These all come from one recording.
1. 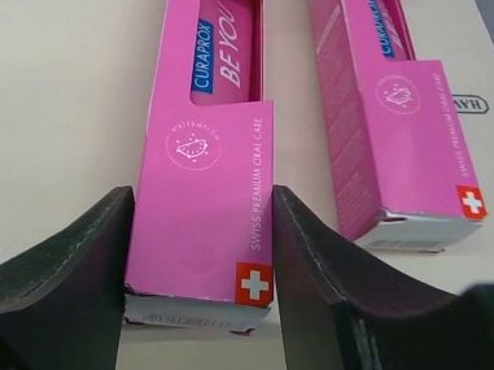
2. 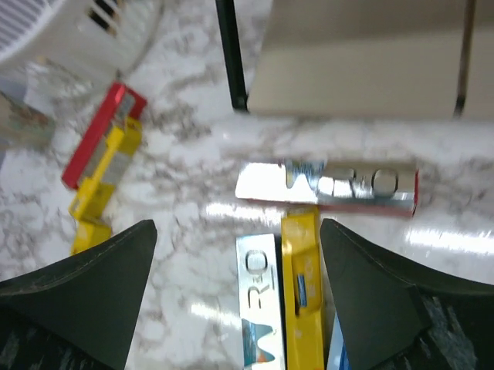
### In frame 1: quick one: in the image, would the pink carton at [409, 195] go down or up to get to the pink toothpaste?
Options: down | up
up

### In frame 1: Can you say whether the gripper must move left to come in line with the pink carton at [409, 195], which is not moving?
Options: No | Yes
No

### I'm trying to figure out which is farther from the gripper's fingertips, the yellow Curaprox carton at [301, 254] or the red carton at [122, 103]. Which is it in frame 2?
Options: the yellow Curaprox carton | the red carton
the red carton

